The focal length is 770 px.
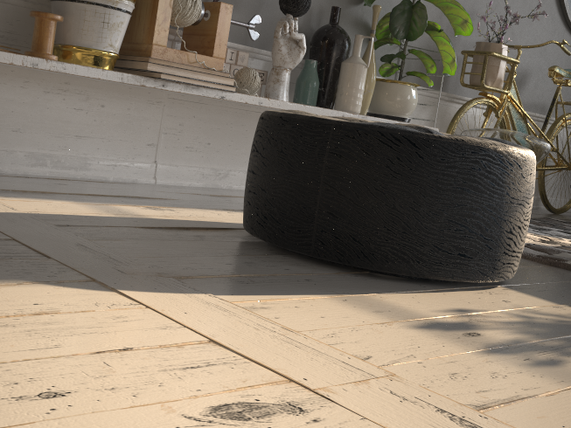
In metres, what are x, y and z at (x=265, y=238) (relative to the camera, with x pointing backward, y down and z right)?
(-1.89, 0.06, -0.05)

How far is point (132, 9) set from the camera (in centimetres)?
244

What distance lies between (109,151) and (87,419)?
2157 millimetres

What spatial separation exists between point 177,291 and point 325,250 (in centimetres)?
53

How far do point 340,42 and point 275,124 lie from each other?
153 centimetres

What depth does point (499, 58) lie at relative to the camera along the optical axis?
13.2 feet

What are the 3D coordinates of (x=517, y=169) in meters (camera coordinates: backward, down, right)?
(-1.82, -0.10, 0.53)

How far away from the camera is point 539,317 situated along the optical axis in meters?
1.62

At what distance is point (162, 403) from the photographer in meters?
0.83

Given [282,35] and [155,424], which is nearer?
[155,424]

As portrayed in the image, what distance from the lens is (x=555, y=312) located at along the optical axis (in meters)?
1.71

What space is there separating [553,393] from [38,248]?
93 cm

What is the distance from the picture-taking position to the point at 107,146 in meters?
2.80

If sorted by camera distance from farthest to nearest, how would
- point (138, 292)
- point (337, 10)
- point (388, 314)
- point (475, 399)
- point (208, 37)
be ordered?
point (337, 10) → point (208, 37) → point (388, 314) → point (138, 292) → point (475, 399)

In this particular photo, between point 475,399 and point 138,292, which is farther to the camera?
point 138,292

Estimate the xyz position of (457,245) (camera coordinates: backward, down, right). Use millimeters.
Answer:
(-1751, 69, 380)

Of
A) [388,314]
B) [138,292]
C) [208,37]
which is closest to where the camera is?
[138,292]

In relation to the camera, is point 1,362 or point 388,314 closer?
point 1,362

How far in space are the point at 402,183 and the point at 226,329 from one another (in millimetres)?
705

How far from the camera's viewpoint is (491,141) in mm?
1798

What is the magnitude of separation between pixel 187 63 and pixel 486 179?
1.29 m

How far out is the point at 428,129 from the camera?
1.89 meters

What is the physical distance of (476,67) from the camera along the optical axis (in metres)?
4.08
